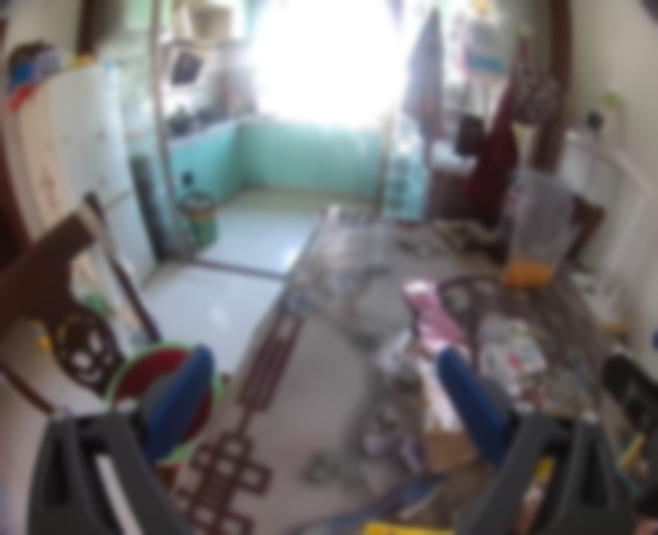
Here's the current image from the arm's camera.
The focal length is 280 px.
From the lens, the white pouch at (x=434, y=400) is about 0.292 metres away.
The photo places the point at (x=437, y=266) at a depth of 0.589 metres.
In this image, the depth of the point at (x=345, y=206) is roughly 2.556 metres.
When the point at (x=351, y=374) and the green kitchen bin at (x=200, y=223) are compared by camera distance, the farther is the green kitchen bin at (x=200, y=223).
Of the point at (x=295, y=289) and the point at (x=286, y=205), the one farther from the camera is the point at (x=286, y=205).
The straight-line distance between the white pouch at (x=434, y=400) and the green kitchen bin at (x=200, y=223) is 1.948 metres.
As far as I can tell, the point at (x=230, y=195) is 2.654 metres from the camera.
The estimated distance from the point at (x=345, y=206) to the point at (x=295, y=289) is 2.146 metres.
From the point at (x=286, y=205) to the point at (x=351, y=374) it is 2.339 metres.
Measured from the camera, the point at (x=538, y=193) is 0.462 metres away.
